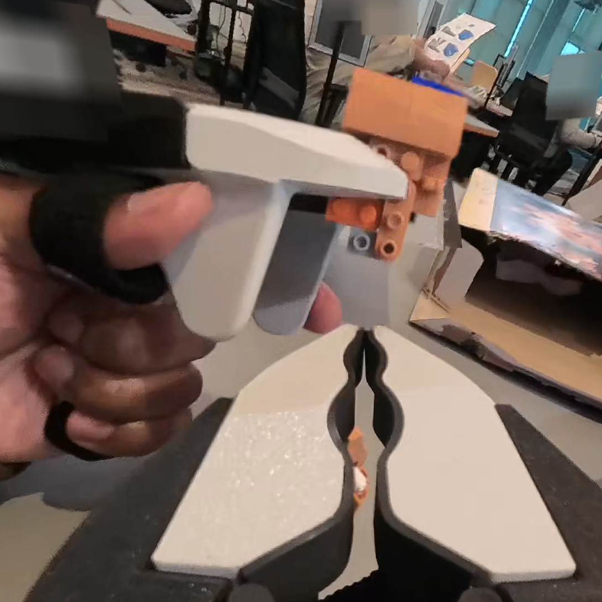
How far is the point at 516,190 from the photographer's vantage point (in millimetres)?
583

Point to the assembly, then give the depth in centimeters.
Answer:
[390, 219], 12.9 centimeters

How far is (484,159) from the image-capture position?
440.7cm

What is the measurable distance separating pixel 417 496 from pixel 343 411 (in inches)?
1.26

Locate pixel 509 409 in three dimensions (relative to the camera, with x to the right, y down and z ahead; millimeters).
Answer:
(45, 23, 88)

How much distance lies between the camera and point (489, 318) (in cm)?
42.8

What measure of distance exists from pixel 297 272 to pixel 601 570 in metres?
0.131

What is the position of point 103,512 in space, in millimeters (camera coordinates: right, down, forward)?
(-31, 34, 73)

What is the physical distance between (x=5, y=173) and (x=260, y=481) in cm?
11.6

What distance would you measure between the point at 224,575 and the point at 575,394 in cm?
36.2

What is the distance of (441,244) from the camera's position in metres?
0.305

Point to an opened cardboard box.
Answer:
[554,230]

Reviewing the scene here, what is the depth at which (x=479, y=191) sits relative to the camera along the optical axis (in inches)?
20.44

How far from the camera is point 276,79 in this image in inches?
92.84

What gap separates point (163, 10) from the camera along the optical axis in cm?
400.6

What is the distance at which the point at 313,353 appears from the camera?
111 millimetres
